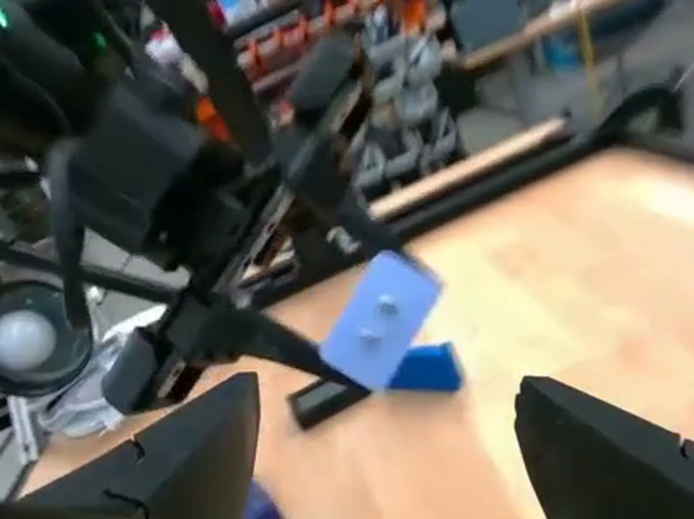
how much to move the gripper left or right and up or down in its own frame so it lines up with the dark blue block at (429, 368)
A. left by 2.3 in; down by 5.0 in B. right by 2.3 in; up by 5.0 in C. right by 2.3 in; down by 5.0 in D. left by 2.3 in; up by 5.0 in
C. right by 2.3 in; down by 5.0 in
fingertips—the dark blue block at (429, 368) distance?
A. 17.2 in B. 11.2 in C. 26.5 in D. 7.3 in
B. 11.2 in
